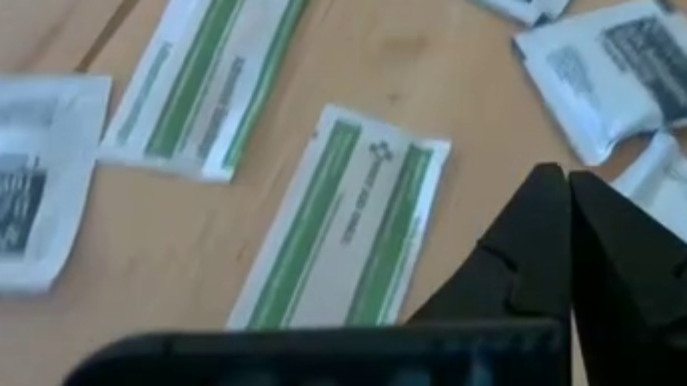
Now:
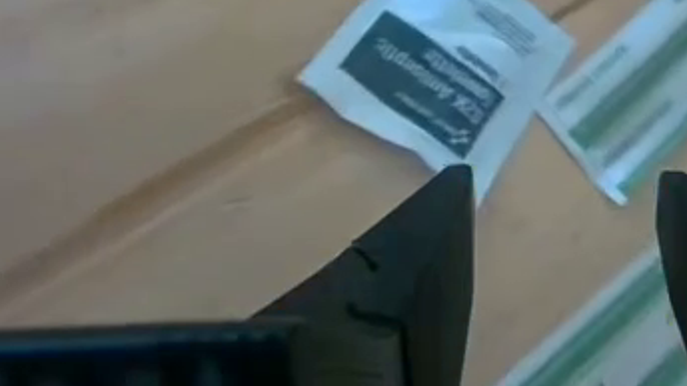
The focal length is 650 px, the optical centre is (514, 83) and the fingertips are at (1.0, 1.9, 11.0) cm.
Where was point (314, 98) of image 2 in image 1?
out of view
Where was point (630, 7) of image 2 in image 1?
[158, 10]
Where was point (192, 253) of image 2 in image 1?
out of view
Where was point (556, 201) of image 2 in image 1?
[164, 218]
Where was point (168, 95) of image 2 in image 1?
out of view
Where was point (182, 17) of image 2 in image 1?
out of view
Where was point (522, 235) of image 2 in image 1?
[139, 273]
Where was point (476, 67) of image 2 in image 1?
out of view
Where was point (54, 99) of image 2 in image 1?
out of view
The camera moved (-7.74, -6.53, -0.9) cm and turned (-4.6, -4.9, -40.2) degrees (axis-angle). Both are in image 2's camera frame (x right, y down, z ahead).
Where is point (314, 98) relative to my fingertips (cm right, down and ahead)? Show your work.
In image 1: out of view, so can't triangulate
Depth by eye ≈ 14.9 cm
Right of the camera = (x − centre x) × depth ÷ focal length = (314 − 514) × 14.9 ÷ 650 = -4.6 cm
Down from the camera = (y − centre y) × depth ÷ focal length = (98 − 83) × 14.9 ÷ 650 = 0.3 cm
Offset = (right, down, depth) − fingertips = (-4.6, 0.3, 14.9) − (1.0, 1.9, 11.0) = (-5.6, -1.6, 3.9) cm
Would the fingertips close on that exact spot? no
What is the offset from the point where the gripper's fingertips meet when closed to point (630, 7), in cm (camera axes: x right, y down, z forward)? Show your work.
In image 1: (158, 10)
Lens distortion: small
With the camera's turn undone = (158, 10) rotated by (4.6, 4.9, 40.2) degrees = (360, -229)
Parallax in x = 360 − 630 = -270 px
Pixels from centre = 360 − 514 = -154 px
Depth = (focal length × move right − pixels from centre × move ahead) ÷ parallax = (650 × (-7.74) − (-154) × (-0.9)) ÷ (-270) = (-5031 − 138.6) ÷ (-270) = -5169.6 ÷ (-270) = 19.1 cm
Right of the camera = (x − centre x) × depth ÷ focal length = (630 − 514) × 19.1 ÷ 650 = 3.4 cm
Down from the camera = (y − centre y) × depth ÷ focal length = (7 − 83) × 19.1 ÷ 650 = -2.2 cm
Offset = (right, down, depth) − fingertips = (3.4, -2.2, 19.1) − (1.0, 1.9, 11.0) = (2.4, -4.1, 8.1) cm
Would the fingertips close on that exact spot? no
